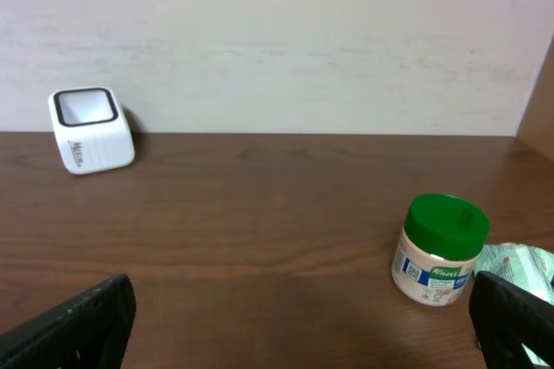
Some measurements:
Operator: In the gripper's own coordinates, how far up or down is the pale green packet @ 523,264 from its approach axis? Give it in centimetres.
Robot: 12.0 centimetres down
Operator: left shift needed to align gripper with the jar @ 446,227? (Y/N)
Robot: N
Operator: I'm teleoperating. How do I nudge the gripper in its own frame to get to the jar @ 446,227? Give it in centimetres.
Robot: 11.6 centimetres right; 6.9 centimetres down; 15.3 centimetres forward
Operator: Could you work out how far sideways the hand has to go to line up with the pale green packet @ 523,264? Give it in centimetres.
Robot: 20.2 centimetres right
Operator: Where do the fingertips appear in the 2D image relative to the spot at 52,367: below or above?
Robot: above
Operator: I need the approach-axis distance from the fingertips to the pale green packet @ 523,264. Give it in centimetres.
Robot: 17.0 centimetres
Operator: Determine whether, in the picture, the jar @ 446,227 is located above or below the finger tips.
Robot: above
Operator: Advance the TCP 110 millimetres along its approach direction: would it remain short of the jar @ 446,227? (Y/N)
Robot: Y
